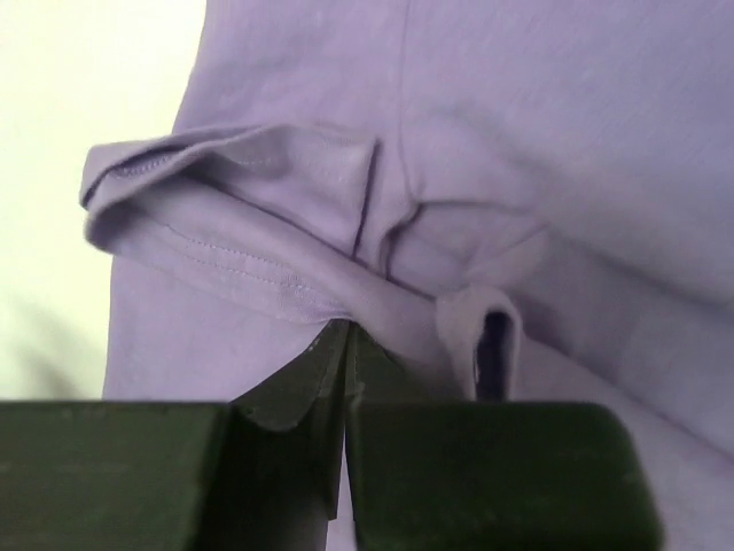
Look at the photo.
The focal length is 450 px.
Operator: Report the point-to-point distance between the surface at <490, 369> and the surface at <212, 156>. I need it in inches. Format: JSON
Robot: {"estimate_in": 4.7}
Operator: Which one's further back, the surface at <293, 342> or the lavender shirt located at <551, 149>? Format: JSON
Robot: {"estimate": "surface at <293, 342>"}
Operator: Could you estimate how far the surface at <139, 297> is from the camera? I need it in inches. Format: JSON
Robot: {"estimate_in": 8.0}
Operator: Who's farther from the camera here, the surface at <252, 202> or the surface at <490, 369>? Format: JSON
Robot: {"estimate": "surface at <252, 202>"}
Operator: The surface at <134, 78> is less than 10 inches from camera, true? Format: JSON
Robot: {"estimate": true}
